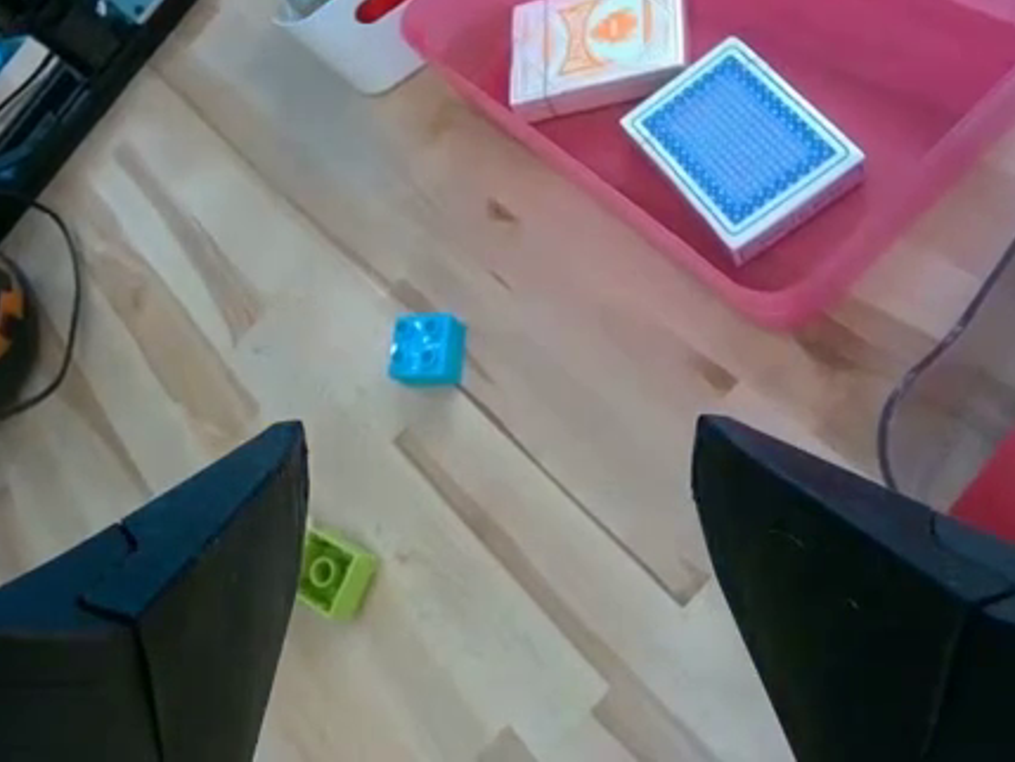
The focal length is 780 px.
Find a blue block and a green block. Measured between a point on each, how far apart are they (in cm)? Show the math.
Blue block: at (429, 349), depth ≈ 38.5 cm
Green block: at (339, 564), depth ≈ 36.9 cm
Gap across the image ≈ 11.1 cm
Depth gap = 38.5 - 36.9 = 1.6 cm
Total distance = sqrt(gap across the image^2 + depth gap^2) = sqrt(11.1^2 + 1.6^2) = 11.2 cm
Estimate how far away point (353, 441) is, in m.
0.410
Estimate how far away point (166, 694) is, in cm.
6.3
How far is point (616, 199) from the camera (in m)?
0.325
